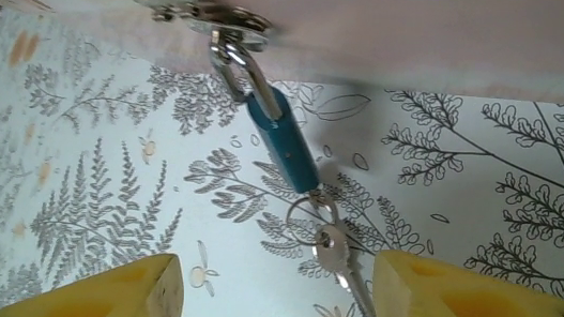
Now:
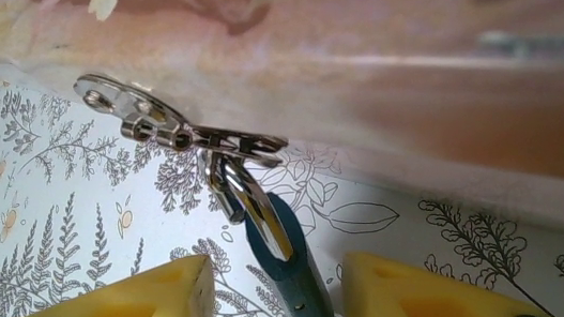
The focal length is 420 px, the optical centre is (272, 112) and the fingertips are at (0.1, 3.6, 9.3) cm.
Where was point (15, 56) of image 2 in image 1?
out of view
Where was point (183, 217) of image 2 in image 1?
[198, 137]
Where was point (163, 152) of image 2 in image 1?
[177, 89]
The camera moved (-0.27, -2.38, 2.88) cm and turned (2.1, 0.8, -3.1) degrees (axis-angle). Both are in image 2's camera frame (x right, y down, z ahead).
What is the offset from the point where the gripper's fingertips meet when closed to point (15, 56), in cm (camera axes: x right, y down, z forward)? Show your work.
Same point in image 1: out of view, so can't triangulate
Depth ≈ 7.5 cm
Right of the camera = (x - centre x) × depth / focal length = (15 - 272) × 7.5 / 420 = -4.6 cm
Down from the camera = (y - centre y) × depth / focal length = (56 - 112) × 7.5 / 420 = -1.0 cm
From the fingertips = (right, down, depth) - fingertips = (-4.6, -1.0, 7.5) - (0.1, 3.6, 9.3) = (-4.7, -4.6, -1.8) cm
If I closed now, would that point be between the fingertips? no
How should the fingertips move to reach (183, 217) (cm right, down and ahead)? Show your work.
Same point in image 1: (198, 137)
Lens distortion: small
With the camera's turn undone = (198, 137) rotated by (-2.1, -0.8, 3.1) degrees = (190, 148)
Parallax in y = 148 - 217 = -69 px
Pixels from centre = 148 - 112 = 36 px
Depth = (focal length × move down - pixels from centre × move ahead) / parallax = (420 × (-2.38) - 36 × 2.88) / (-69) = (-999.6 - 103.68) / (-69) = -1103.28 / (-69) = 16.0 cm
Right of the camera = (x - centre x) × depth / focal length = (183 - 272) × 16.0 / 420 = -3.4 cm
Down from the camera = (y - centre y) × depth / focal length = (217 - 112) × 16.0 / 420 = 4.0 cm
From the fingertips = (right, down, depth) - fingertips = (-3.4, 4.0, 16.0) - (0.1, 3.6, 9.3) = (-3.5, 0.4, 6.7) cm
If I closed now, would that point be between the fingertips? no
